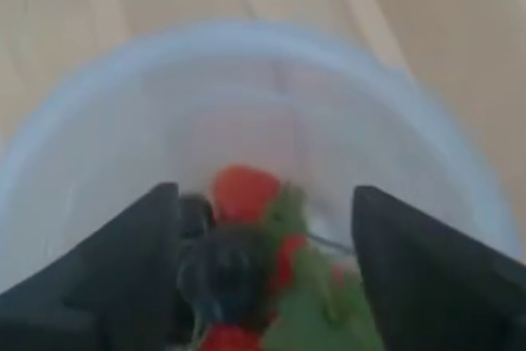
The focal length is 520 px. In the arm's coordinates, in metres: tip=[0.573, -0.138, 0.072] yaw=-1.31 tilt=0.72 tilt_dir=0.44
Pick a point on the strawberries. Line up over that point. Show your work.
Strawberries: at (246, 193)
Going straight down, the gripper lands at: (275, 246)
Gap right in the picture ≈ -0.008 m
Gap up in the picture ≈ 0.017 m
Picture right, in the arm's axes = (cos(yaw), sin(yaw)) = (cos(-1.31), sin(-1.31)) = (0.258, -0.966)
Picture up, in the arm's axes = (-sin(yaw), cos(yaw)) = (0.966, 0.258)
Move = gap right * picture right + gap up * picture up = -0.008 * (0.258, -0.966) + 0.017 * (0.966, 0.258) = (0.014, 0.012) m
New position = tip + move = (0.573, -0.138) + (0.014, 0.012) = (0.587, -0.126) m
Length of the move = sqrt(0.014^2 + 0.012^2) = 0.018 m
Lined up before the move (within 0.02 m)? 0.018 < 0.02, so yes
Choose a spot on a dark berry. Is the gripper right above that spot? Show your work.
Dark berry: at (228, 267)
Going straight down, the gripper lands at: (275, 246)
Gap right in the picture ≈ -0.012 m
Gap up in the picture ≈ -0.006 m
Picture right, in the arm's axes = (cos(yaw), sin(yaw)) = (cos(-1.31), sin(-1.31)) = (0.258, -0.966)
Picture up, in the arm's axes = (-sin(yaw), cos(yaw)) = (0.966, 0.258)
Move = gap right * picture right + gap up * picture up = -0.012 * (0.258, -0.966) + (-0.006) * (0.966, 0.258) = (-0.009, 0.010) m
New position = tip + move = (0.573, -0.138) + (-0.009, 0.010) = (0.564, -0.128) m
Length of the move = sqrt((-0.009)^2 + 0.010^2) = 0.013 m
Lined up (within 0.02 m)? 0.013 < 0.02, so yes
